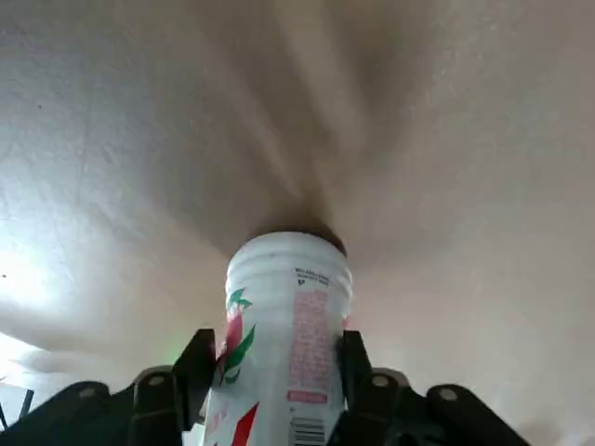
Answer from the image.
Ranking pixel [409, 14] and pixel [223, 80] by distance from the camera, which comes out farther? pixel [223, 80]
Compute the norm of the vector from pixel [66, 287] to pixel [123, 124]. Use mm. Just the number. 180
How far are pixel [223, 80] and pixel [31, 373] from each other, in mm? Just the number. 596
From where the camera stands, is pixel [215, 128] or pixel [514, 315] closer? pixel [215, 128]
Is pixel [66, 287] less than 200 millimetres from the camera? no
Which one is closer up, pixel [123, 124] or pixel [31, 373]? pixel [123, 124]
